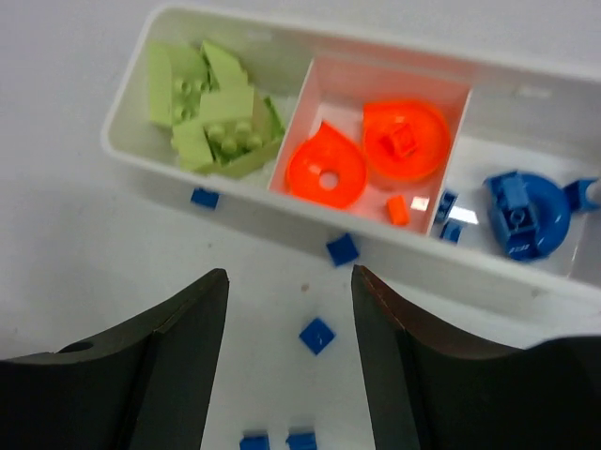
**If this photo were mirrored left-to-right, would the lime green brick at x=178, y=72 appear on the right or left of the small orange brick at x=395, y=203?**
Right

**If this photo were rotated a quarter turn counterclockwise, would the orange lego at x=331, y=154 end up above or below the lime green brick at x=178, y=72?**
Above

